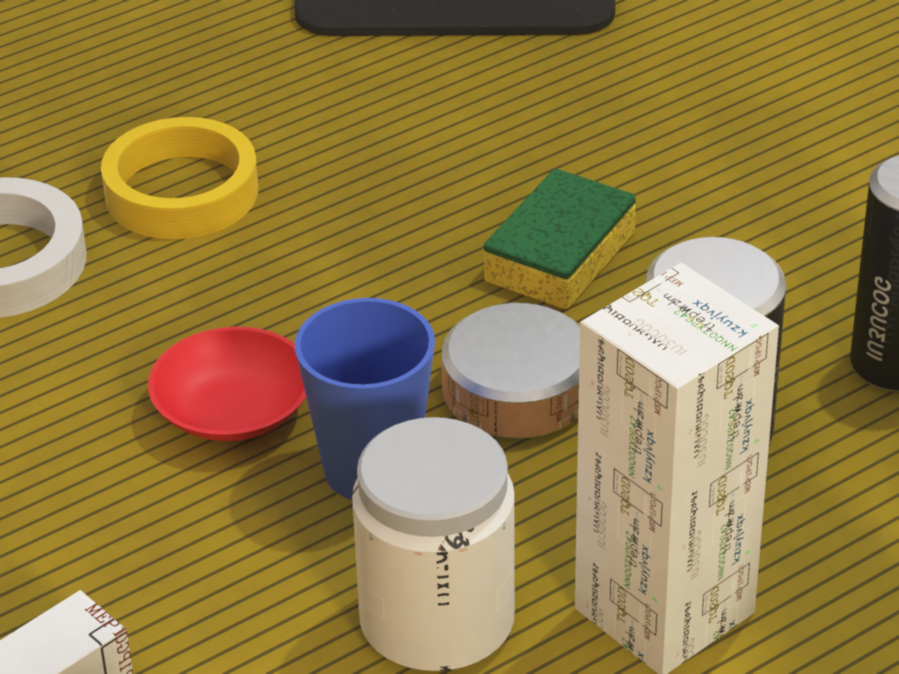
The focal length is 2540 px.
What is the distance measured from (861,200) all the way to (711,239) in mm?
238

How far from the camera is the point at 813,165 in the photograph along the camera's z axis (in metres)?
1.60

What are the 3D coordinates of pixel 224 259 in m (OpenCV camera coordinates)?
(-0.137, -0.047, 1.541)

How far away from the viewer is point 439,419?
1.26 metres

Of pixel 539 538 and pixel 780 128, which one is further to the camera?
pixel 780 128

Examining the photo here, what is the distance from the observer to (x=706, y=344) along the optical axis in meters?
1.17

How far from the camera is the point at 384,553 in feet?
4.04

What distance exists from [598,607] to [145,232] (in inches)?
16.74

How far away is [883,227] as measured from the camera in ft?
4.48

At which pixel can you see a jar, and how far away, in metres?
[434, 544], 1.219 metres

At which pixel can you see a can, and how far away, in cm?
(513, 370), 140.3 cm

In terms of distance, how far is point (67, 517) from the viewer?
4.496 ft

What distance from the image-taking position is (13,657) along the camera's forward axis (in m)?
1.23

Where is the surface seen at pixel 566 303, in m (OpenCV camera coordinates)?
(0.069, -0.020, 1.493)

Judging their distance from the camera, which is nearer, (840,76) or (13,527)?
(13,527)

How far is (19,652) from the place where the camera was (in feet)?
4.06

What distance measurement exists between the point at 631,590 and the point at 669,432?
0.12 metres

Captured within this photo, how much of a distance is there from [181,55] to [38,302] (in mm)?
273
